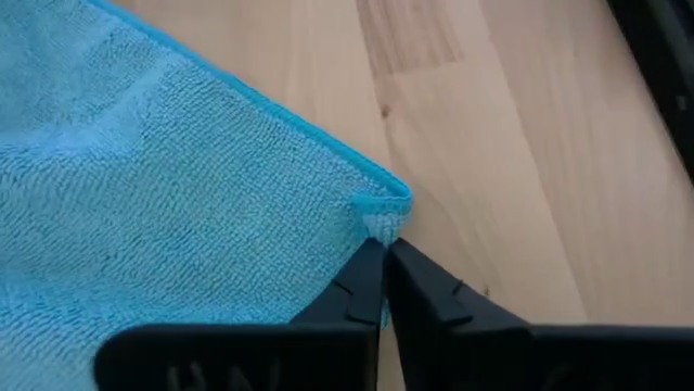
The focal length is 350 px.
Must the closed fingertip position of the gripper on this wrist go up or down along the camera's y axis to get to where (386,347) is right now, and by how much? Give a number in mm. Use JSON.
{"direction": "down", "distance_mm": 26}

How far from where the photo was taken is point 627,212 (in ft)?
0.373

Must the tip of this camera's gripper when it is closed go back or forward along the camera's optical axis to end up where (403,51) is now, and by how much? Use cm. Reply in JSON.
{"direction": "forward", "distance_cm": 2.6}

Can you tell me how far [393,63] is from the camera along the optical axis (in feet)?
0.440

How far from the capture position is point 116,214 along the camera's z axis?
0.397ft

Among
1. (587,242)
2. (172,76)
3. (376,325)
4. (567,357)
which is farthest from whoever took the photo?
(172,76)

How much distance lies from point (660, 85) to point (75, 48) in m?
0.221

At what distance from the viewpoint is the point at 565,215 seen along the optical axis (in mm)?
115

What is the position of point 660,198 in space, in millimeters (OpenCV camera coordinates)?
(102, 0, 114)

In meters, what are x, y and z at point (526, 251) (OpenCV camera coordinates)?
(0.057, 0.017, 0.113)

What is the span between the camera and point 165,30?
0.147 m

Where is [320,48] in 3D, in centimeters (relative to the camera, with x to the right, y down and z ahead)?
(-1.2, -6.0, 13.8)

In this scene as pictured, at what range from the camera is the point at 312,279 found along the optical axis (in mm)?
114

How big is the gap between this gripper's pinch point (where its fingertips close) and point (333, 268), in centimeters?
1.7

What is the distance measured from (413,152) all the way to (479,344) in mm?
86

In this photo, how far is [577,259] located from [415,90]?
79 millimetres

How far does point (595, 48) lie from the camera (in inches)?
5.12

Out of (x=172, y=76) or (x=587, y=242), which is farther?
(x=172, y=76)

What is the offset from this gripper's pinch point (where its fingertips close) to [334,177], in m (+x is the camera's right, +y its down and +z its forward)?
(-0.015, -0.027, 0.011)

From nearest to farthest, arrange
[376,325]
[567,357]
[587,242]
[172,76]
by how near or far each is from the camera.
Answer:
[567,357] → [376,325] → [587,242] → [172,76]

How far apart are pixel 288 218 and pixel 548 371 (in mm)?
93

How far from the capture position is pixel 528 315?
107 mm

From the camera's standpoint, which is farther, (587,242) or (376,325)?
(587,242)

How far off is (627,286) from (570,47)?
87 millimetres

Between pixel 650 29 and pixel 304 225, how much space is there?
0.143 m

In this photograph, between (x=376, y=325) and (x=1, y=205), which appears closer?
(x=376, y=325)

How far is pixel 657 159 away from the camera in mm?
118
